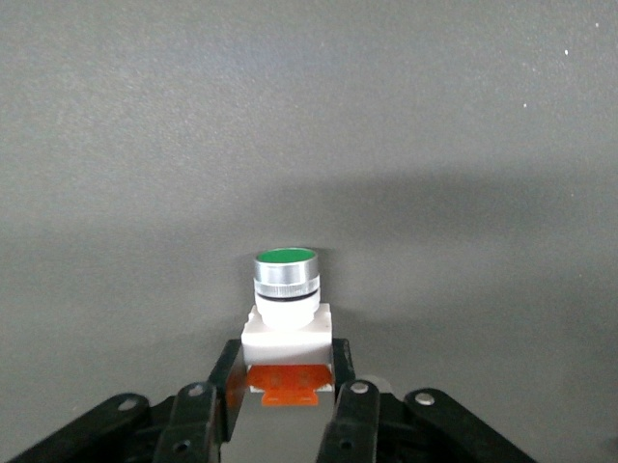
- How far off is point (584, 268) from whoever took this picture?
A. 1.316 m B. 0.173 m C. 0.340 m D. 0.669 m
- B
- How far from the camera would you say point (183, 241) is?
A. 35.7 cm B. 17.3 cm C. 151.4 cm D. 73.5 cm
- B
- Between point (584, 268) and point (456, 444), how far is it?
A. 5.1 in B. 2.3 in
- A
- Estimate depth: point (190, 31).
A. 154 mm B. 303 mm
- A
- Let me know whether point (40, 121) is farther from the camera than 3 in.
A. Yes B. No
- A
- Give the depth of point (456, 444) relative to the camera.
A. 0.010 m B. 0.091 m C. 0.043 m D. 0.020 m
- B
